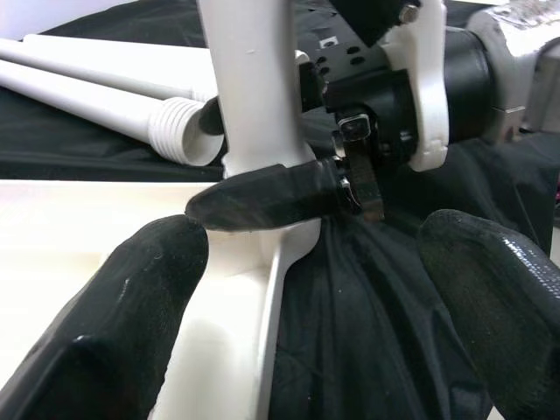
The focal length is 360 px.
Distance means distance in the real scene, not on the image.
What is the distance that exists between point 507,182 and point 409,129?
0.423 ft

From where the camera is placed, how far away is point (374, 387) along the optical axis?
0.149 metres

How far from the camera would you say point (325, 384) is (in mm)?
151

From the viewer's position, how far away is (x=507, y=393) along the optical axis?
0.066m

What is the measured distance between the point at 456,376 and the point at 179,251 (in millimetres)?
134

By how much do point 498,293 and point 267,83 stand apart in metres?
0.111

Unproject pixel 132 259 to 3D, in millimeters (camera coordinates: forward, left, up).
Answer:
(69, 29, -10)

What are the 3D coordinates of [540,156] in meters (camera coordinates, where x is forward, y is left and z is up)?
(0.238, -0.173, 0.033)

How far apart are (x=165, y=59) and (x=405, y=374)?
29.5cm

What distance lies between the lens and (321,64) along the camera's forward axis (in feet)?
0.486

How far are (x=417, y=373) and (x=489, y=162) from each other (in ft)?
0.503

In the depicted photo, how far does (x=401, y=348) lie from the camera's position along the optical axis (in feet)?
0.520

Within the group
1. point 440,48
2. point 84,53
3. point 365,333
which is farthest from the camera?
point 84,53

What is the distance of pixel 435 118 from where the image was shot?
130mm

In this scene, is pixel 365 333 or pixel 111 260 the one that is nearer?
pixel 111 260

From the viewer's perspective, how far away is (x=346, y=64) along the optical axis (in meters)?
0.141

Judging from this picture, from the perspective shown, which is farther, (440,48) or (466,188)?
(466,188)

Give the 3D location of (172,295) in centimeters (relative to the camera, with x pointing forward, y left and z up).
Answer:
(7.7, 2.4, -1.9)

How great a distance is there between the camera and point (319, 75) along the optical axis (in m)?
0.147

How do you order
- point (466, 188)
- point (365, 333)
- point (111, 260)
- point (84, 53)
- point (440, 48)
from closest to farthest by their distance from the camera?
point (111, 260) → point (440, 48) → point (365, 333) → point (466, 188) → point (84, 53)

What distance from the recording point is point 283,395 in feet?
0.491
